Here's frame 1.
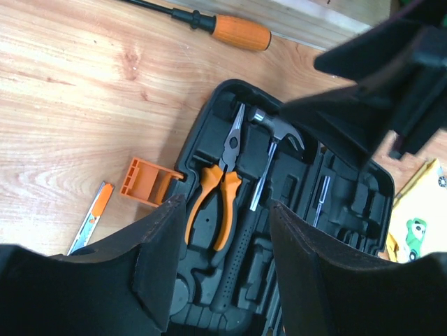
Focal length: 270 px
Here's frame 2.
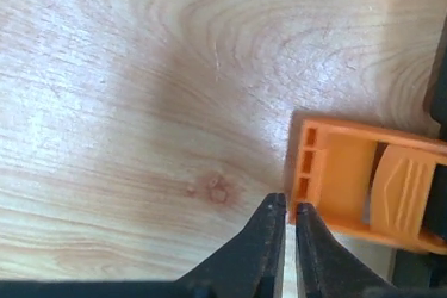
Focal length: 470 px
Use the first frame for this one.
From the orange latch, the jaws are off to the right as seen in the photo.
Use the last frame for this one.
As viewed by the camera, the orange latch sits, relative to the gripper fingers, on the right.
